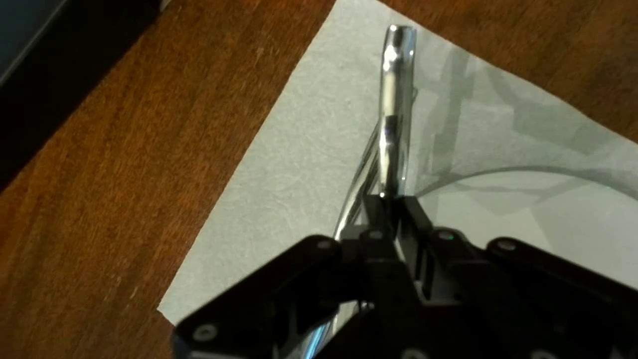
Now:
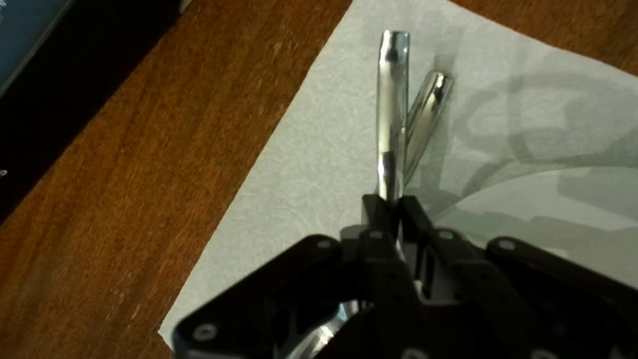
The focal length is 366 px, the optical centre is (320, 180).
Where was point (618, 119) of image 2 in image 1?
[541, 129]
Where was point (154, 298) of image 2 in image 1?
[151, 280]
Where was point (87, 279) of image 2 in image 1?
[82, 265]
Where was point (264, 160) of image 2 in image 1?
[251, 156]
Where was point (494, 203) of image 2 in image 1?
[447, 199]
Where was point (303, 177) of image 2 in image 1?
[287, 172]
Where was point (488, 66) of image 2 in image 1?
[445, 80]
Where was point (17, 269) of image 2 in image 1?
[4, 258]
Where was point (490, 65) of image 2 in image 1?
[447, 80]
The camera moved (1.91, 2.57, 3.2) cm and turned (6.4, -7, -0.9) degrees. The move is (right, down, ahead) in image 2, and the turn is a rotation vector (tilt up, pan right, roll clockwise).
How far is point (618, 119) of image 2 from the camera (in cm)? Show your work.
Match in image 1: (541, 129)
Lens distortion: small
Corrected for the turn = (541, 129) rotated by (-6.4, 7, 0.9) degrees = (605, 172)
Parallax in y = 172 − 119 = 53 px
Pixels from centre = 172 − 180 = -8 px
Depth = (focal length × move down − pixels from centre × move ahead) ÷ parallax = (366 × 2.57 − (-8) × 3.2) ÷ 53 = (940.62 − (-25.6)) ÷ 53 = 966.22 ÷ 53 = 18.2 cm
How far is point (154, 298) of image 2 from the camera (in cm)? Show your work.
Match in image 1: (151, 280)
Lens distortion: small
Corrected for the turn = (151, 280) rotated by (-6.4, 7, 0.9) degrees = (196, 317)
Parallax in x = 196 − 154 = 42 px
Pixels from centre = 196 − 320 = -124 px
Depth = (focal length × move right − pixels from centre × move ahead) ÷ parallax = (366 × 1.91 − (-124) × 3.2) ÷ 42 = (699.06 − (-396.8)) ÷ 42 = 1095.86 ÷ 42 = 26.1 cm
